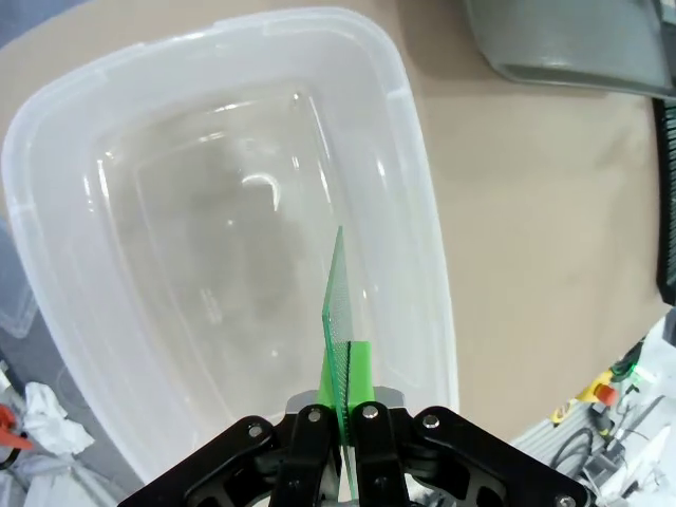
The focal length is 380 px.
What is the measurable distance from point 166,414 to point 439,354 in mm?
231

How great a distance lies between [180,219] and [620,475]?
1340 millimetres

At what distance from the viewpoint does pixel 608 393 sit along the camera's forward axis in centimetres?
61.2

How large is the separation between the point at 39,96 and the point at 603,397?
3.010 ft

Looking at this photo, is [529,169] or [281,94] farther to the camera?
[529,169]

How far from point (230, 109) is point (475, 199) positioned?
0.737 feet

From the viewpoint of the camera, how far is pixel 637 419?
869mm

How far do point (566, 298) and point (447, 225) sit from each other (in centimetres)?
21.4

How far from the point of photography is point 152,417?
28.3 cm

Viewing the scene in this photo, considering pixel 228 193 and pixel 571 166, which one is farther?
pixel 571 166

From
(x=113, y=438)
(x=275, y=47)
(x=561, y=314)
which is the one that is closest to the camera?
(x=275, y=47)

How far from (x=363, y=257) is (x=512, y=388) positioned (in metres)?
0.272

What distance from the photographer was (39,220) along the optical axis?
157 millimetres

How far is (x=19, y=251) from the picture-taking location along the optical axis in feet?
0.451

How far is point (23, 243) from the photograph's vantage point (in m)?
0.140

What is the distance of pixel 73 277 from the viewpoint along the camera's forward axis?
23.9cm

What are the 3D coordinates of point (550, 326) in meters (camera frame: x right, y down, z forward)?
(0.258, 0.083, 0.411)

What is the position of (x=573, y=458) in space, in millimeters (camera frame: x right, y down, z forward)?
(629, 535, 789)

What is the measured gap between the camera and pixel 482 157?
1.067ft

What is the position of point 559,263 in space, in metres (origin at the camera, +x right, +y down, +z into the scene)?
(0.254, 0.005, 0.390)

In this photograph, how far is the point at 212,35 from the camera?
151 mm

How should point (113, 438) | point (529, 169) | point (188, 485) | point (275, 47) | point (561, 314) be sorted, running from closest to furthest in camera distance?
point (188, 485) < point (275, 47) < point (113, 438) < point (529, 169) < point (561, 314)

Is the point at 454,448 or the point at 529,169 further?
the point at 529,169
